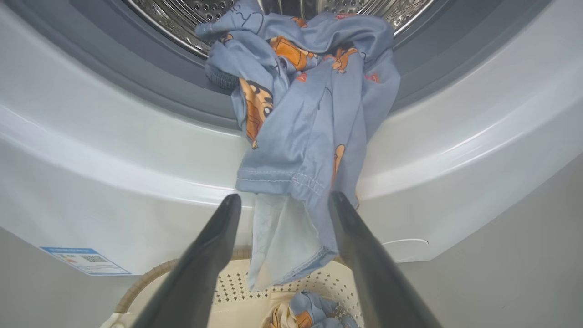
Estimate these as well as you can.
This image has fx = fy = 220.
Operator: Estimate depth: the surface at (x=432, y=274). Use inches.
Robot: 16.0 inches
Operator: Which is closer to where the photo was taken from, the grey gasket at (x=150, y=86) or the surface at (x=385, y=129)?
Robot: The grey gasket at (x=150, y=86)
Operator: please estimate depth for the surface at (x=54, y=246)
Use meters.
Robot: 0.252 meters
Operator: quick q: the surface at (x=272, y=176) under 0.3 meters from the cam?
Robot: Yes
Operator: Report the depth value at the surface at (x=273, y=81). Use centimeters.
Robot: 14.8 centimeters
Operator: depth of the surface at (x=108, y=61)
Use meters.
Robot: 0.137 meters
